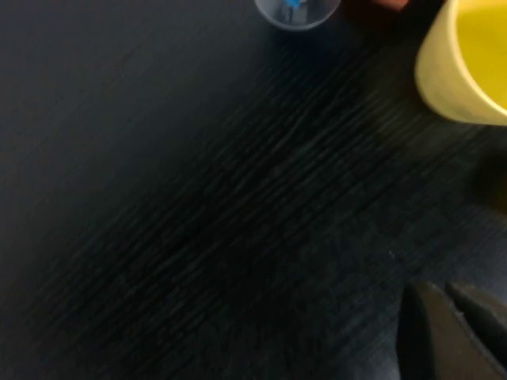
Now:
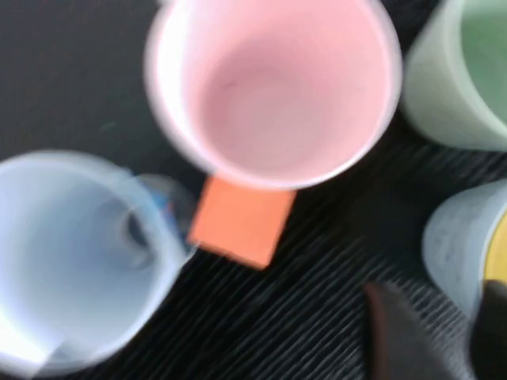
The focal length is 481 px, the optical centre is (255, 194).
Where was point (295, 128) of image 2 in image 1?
out of view
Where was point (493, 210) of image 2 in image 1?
out of view
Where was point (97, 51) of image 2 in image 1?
out of view
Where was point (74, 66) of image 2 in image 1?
out of view
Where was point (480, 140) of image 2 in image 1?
out of view
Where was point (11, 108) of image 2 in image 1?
out of view
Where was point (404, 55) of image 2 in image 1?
out of view
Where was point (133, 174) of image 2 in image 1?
out of view
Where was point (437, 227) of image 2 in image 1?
out of view
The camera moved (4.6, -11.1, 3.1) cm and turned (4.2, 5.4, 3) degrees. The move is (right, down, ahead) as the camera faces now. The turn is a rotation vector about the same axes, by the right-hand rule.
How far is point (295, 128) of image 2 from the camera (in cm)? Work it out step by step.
Match in image 1: out of view, so can't triangulate
Estimated depth: about 25.2 cm
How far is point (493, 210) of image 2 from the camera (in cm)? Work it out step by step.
Match in image 1: out of view, so can't triangulate
Estimated depth: about 17.8 cm
